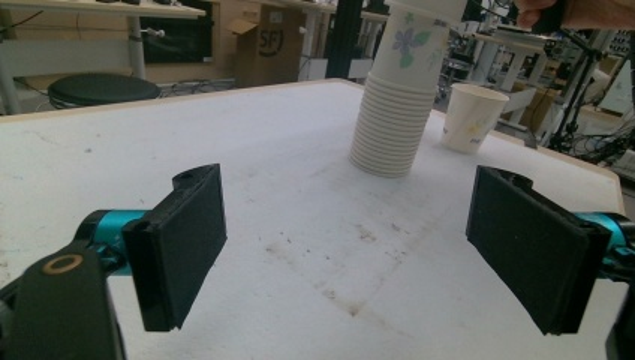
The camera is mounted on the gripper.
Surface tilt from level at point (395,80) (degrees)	81
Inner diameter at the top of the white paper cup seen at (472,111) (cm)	6
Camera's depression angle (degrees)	28
